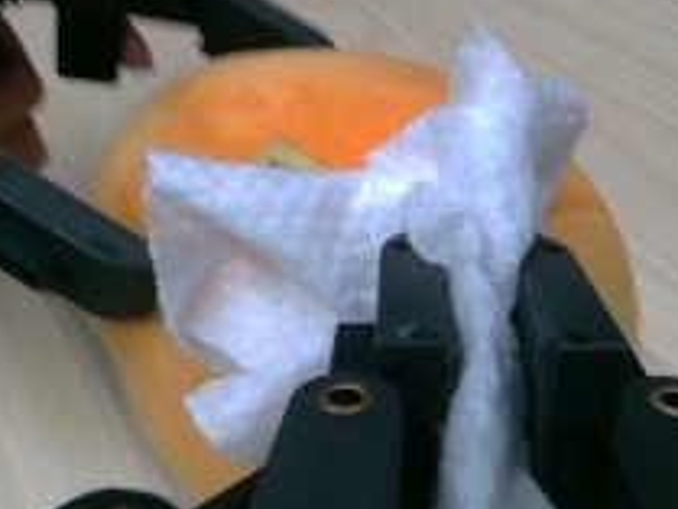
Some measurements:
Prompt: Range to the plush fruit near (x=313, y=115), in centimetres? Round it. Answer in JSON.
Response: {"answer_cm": 14}

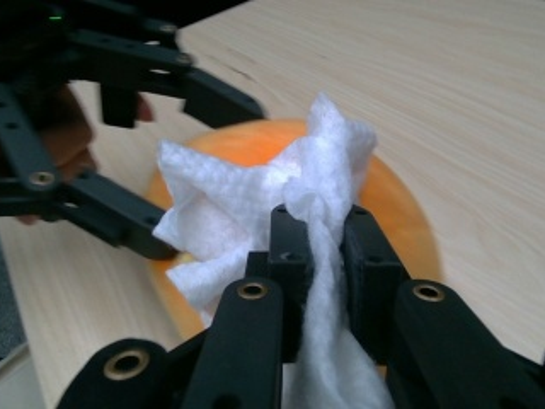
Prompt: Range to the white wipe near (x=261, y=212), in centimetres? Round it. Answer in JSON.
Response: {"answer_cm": 11}

